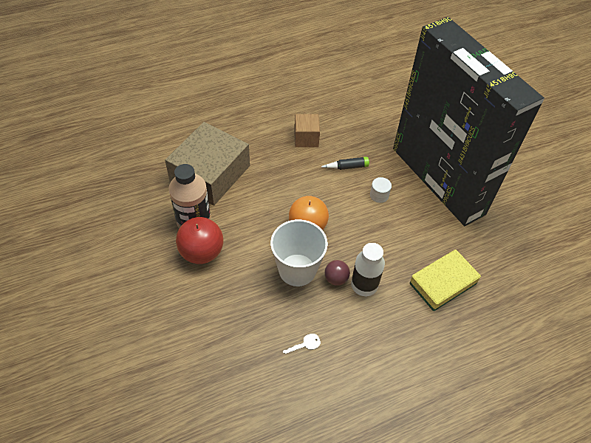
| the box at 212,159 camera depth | 1.003 m |
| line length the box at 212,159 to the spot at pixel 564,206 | 0.619 m |
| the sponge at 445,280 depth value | 0.919 m |
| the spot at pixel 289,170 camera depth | 1.071 m |
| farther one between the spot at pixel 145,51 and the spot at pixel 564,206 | the spot at pixel 145,51 |
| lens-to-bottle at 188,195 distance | 0.910 m |
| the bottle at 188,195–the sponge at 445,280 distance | 0.417 m |
